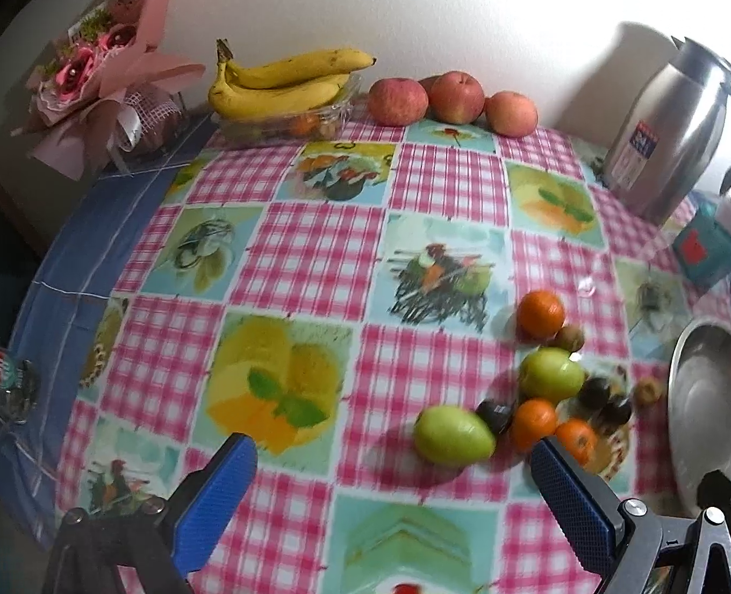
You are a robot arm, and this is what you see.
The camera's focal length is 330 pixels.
I'd like the distance from the camera to the spot at pixel <659, 320>. Round it. -> It's roughly 24 centimetres from the lens.
what depth is the spot at pixel <273, 346> at
Round it. -> Roughly 26 centimetres.
Report the depth value at the spot at pixel <170, 263>. Round it. -> About 31 centimetres from the camera.
Is the camera closer to the spot at pixel <301, 519> than to the spot at pixel <621, 243>? (Y/N) -> Y.
The spot at pixel <323, 58> farther than the spot at pixel <110, 406> by? Round it. -> About 11 centimetres further away.
